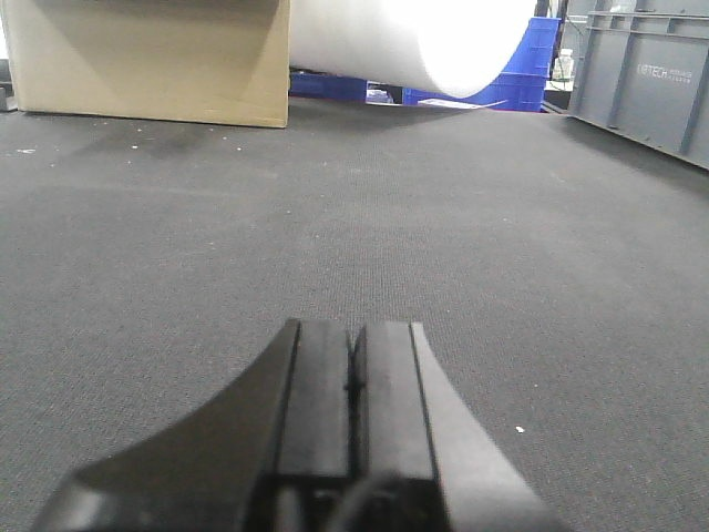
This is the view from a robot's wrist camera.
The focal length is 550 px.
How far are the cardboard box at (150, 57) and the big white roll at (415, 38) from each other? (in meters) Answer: 0.460 meters
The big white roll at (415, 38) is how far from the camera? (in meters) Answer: 0.984 meters
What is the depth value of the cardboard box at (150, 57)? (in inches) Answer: 35.9 inches
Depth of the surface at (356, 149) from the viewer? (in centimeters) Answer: 86.9 centimeters
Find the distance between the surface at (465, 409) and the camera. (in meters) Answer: 0.087 meters
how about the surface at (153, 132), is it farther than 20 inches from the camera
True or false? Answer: True
